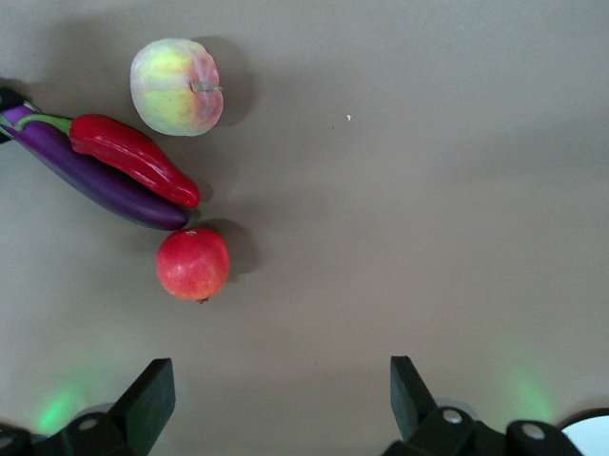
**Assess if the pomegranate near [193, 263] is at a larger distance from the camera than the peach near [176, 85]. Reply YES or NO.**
YES

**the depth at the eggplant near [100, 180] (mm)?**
Close to 348 mm.

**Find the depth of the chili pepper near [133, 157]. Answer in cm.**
That's 35.0 cm.

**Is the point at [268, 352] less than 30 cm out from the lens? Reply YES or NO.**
NO

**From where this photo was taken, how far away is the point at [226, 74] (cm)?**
Approximately 33.6 cm.

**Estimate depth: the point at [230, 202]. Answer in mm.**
402 mm, roughly.

